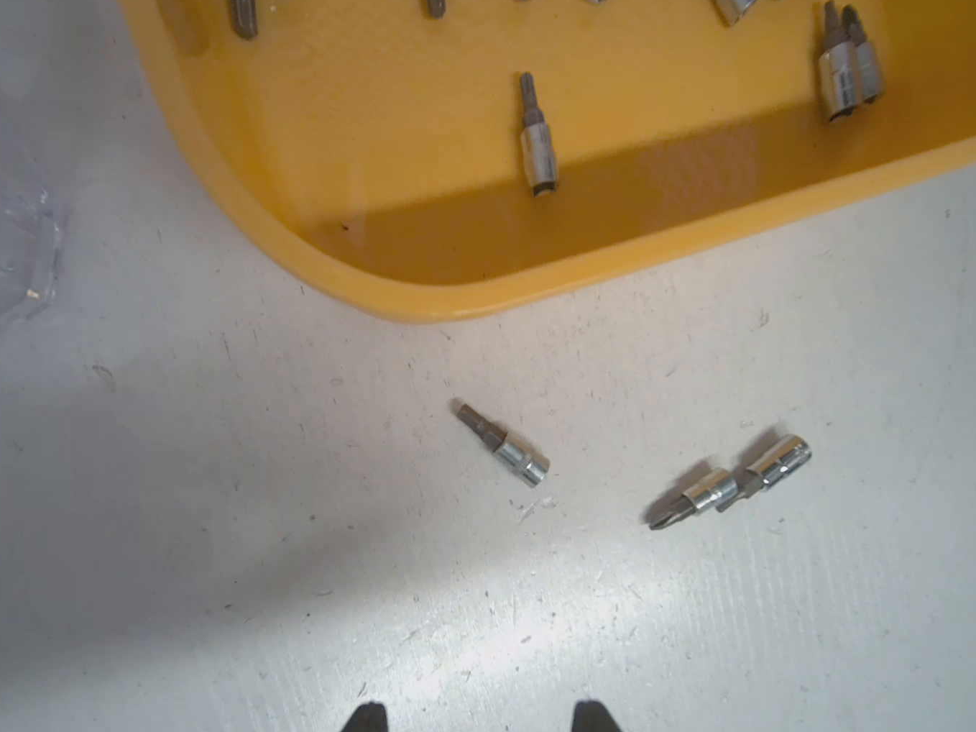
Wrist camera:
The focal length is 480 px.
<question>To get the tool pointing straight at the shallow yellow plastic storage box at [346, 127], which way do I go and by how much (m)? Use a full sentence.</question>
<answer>Aligning the claw with the shallow yellow plastic storage box in the tool frame takes 0.029 metres left and 0.098 metres up.</answer>
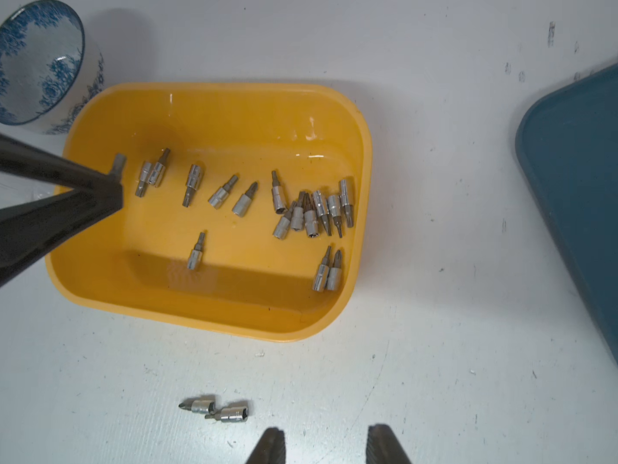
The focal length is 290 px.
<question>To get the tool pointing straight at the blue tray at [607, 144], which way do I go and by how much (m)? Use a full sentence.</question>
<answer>Aligning the claw with the blue tray in the tool frame takes 0.230 metres right and 0.067 metres up.</answer>
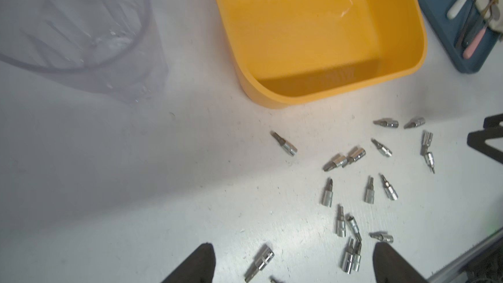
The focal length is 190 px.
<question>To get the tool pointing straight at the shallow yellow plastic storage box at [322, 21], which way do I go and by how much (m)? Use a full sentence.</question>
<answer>Aligning the claw with the shallow yellow plastic storage box in the tool frame takes 0.067 metres right and 0.096 metres up.</answer>
